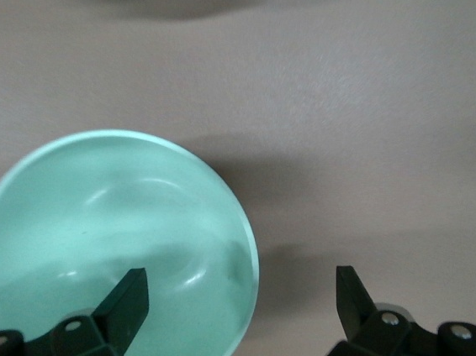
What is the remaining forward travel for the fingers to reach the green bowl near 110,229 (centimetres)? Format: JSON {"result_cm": 3.8}
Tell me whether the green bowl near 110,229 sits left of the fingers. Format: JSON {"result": true}
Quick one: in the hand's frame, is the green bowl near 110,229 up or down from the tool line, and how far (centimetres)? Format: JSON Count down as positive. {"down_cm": -1.0}
